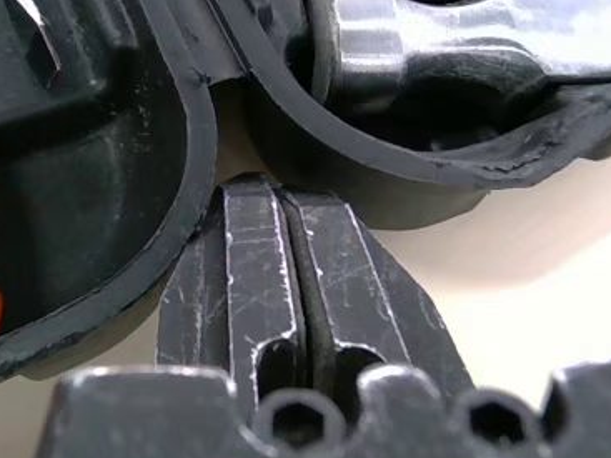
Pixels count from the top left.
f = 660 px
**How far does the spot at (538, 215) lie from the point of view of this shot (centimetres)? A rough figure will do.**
13 centimetres

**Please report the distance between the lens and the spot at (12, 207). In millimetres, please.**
102 millimetres

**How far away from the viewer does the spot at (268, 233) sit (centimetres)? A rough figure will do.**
8 centimetres

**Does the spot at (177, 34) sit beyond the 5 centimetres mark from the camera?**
Yes

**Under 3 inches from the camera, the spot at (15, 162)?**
No

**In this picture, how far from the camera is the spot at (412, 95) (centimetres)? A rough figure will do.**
11 centimetres

